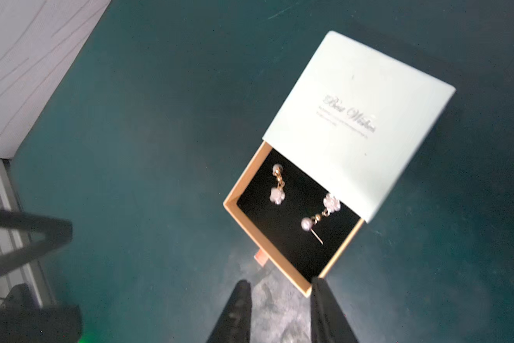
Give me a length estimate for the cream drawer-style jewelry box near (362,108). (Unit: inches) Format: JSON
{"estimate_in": 6.2}
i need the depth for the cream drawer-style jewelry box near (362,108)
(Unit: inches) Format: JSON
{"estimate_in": 6.8}
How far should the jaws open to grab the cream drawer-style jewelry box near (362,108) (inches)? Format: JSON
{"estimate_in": 3.6}
